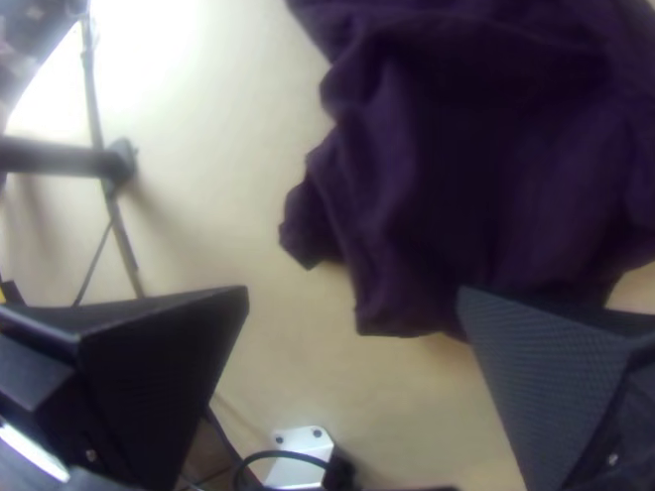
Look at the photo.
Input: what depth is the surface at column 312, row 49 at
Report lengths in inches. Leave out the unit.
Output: 9.2
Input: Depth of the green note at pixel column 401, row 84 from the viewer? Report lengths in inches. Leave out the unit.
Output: no green note visible
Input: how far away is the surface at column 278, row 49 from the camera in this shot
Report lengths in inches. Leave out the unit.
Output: 9.4
